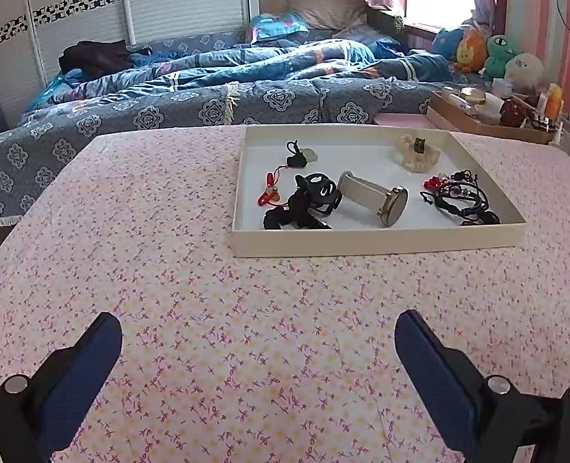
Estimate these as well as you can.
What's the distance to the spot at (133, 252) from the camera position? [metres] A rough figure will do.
0.32 m
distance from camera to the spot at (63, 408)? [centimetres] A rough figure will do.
6 cm
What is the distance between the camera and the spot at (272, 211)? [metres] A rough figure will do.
0.35 m
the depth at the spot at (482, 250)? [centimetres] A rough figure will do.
33 cm
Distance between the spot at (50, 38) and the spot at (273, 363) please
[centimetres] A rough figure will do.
321 cm
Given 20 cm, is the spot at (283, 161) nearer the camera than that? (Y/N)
N
